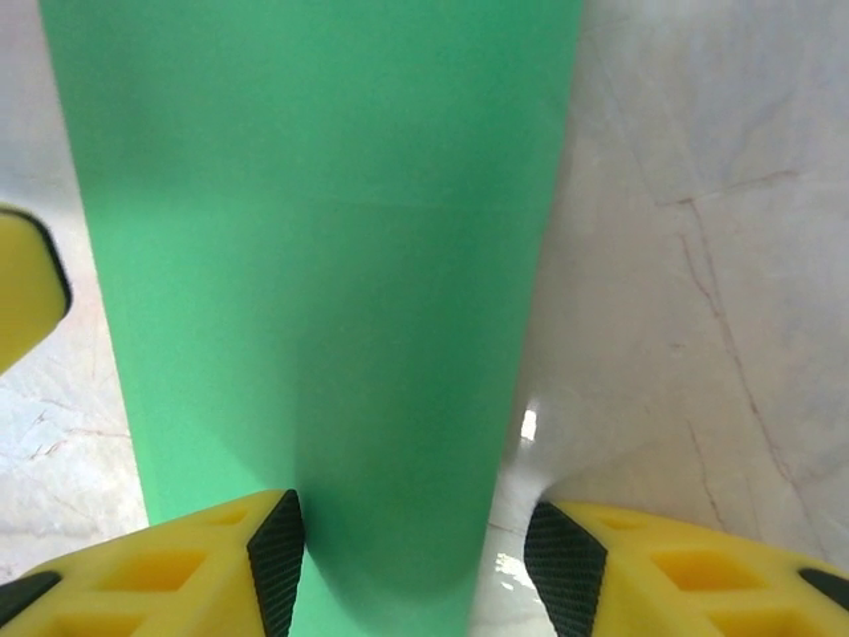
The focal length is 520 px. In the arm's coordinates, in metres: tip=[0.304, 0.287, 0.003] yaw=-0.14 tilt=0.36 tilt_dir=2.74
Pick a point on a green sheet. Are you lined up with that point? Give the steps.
Green sheet: at (316, 179)
Going straight down, the gripper lands at: (432, 505)
Gap right in the image ~ -0.018 m
Gap up in the image ~ 0.058 m
Image right, in the arm's axes = (cos(yaw), sin(yaw)) = (cos(-0.14), sin(-0.14)) = (0.990, -0.140)
Image up, in the arm's axes = (-sin(yaw), cos(yaw)) = (0.140, 0.990)
Move = gap right * image right + gap up * image up = -0.018 * (0.990, -0.140) + 0.058 * (0.140, 0.990) = (-0.010, 0.060) m
New position = tip + move = (0.304, 0.287) + (-0.010, 0.060) = (0.294, 0.347) m
Distance to move = sqrt((-0.010)**2 + 0.060**2) = 0.061 m
Lined up (within 0.02 m)? 0.061 >= 0.02, so no
